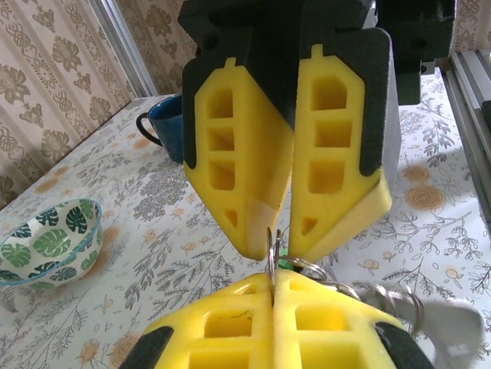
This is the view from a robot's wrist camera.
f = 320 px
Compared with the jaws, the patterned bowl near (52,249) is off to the left.
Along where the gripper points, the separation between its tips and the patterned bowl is 25 centimeters.
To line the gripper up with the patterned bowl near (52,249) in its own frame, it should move 27 centimeters to the left and 19 centimeters down.
